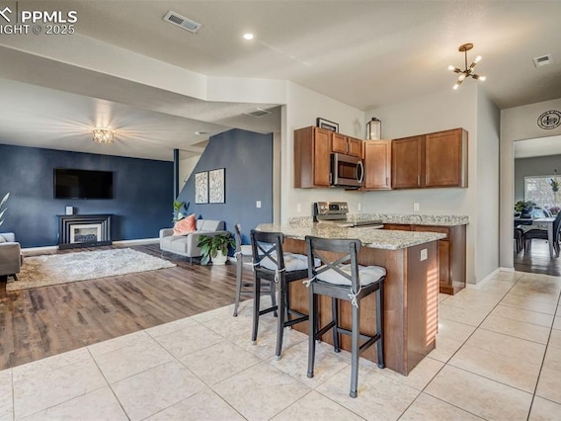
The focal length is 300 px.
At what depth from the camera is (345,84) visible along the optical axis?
4046 mm

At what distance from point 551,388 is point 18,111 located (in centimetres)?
717

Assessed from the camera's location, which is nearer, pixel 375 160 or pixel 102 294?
pixel 102 294

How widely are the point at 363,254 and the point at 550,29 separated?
281 cm

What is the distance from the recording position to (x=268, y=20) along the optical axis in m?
2.62

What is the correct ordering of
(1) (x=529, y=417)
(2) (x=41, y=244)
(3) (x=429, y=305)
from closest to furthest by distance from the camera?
(1) (x=529, y=417) → (3) (x=429, y=305) → (2) (x=41, y=244)

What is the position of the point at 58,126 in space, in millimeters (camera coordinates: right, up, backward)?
(-4285, 1632, -5693)

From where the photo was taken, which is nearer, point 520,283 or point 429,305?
point 429,305

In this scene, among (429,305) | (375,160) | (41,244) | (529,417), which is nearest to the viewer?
(529,417)

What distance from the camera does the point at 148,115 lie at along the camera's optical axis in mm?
5150

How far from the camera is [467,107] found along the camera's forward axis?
14.0ft

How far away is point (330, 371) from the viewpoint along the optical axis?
217cm

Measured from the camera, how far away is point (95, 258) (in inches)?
251

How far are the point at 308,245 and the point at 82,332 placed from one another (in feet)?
7.69

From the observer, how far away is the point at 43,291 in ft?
13.3

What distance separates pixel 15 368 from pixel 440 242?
14.6ft

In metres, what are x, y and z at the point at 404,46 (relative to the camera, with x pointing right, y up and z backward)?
(1.25, 1.65, -3.11)

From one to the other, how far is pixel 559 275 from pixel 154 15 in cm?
657

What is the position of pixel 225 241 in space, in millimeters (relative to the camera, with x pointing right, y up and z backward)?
(-1084, -611, -5921)

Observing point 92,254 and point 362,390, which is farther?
point 92,254

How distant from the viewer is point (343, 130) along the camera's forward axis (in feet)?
15.9

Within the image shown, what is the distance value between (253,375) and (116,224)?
331 inches

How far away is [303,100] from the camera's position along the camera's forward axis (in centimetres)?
413
